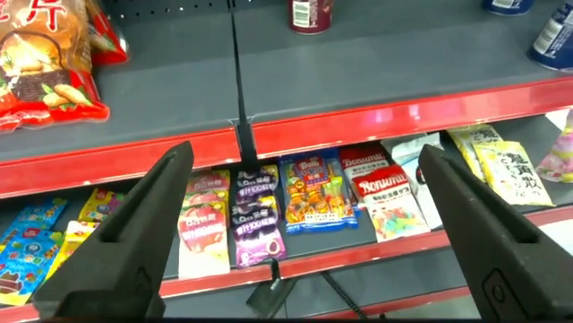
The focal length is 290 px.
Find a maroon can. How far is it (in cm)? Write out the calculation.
Pixel: (309, 17)
Edges: (289, 17), (330, 17)
Apparent size = 330 - 289 = 41 px
Actual size ≈ 6.0 cm
Distance from the camera = focal length * actual size / apparent size = 290 * 6.0 / 41 = 42.4 cm
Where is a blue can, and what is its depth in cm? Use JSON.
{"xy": [550, 53], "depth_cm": 34.4}
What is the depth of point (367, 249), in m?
0.66
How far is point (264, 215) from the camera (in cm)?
69.2
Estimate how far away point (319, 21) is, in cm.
42.0
